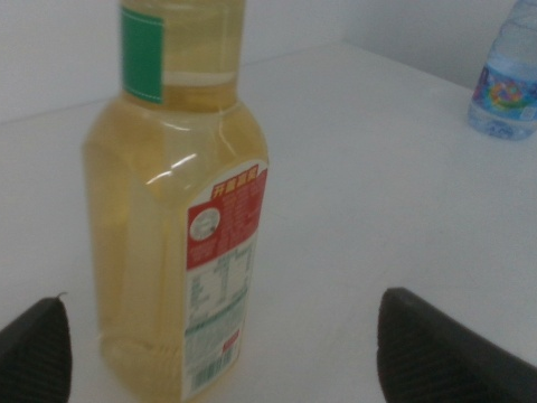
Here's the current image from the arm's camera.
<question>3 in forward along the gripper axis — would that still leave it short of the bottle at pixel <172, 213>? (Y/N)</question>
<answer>N</answer>
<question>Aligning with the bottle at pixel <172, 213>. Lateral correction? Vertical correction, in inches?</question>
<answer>left by 0.6, up by 0.3</answer>
